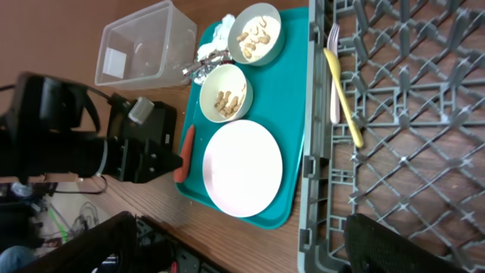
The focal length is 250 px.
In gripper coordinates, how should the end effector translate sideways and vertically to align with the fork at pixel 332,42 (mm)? Move 144 millimeters right and 44 millimeters up.
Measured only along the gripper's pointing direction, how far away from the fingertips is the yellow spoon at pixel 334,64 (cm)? 30.2 centimeters along the approach axis.
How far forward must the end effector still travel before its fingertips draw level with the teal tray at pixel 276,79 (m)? Roughly 0.413 meters ahead of the tips.
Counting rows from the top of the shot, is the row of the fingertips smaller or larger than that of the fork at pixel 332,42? The row number is larger for the fingertips.
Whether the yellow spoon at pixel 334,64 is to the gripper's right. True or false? True
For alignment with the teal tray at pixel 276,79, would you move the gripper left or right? The answer is right.
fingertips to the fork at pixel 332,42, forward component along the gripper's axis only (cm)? Around 34.6 centimeters forward.
